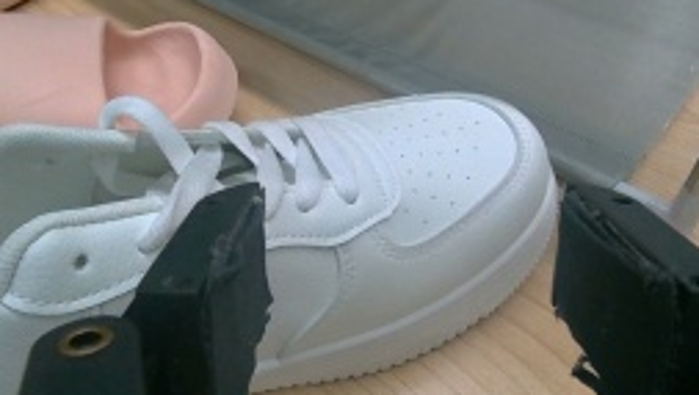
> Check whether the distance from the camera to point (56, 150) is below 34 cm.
Yep
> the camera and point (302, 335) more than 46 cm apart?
Nope
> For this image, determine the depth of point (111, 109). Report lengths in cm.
17.9 cm
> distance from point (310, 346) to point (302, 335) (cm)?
0.7 cm
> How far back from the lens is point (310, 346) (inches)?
7.7 in
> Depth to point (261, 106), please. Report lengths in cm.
33.0 cm
